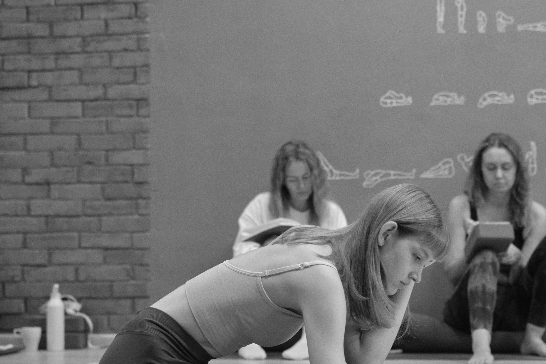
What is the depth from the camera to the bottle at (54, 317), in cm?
558.0
